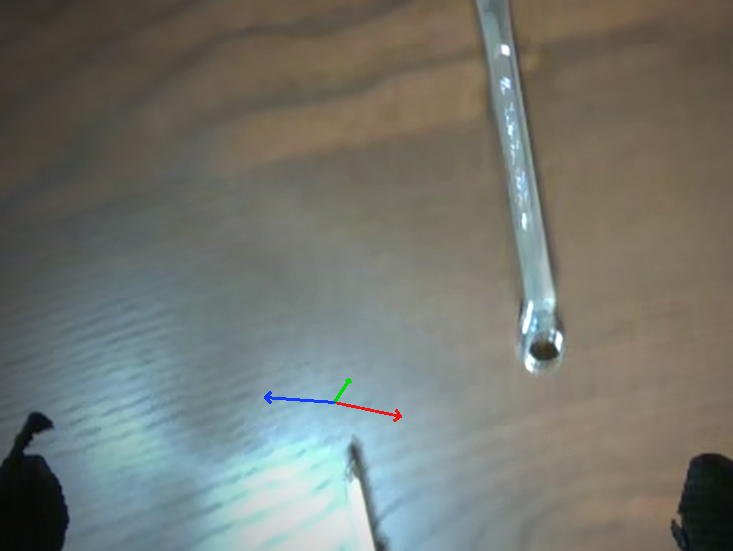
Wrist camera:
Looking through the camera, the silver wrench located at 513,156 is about 22.2 cm away.
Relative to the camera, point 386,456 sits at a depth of 25.6 cm.
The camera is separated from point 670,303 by 24.0 cm.
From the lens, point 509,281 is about 23.6 cm away.
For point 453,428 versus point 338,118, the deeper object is point 453,428.
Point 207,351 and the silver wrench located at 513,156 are 13.1 cm apart.
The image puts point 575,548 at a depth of 27.0 cm.
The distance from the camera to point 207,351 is 24.1 cm.
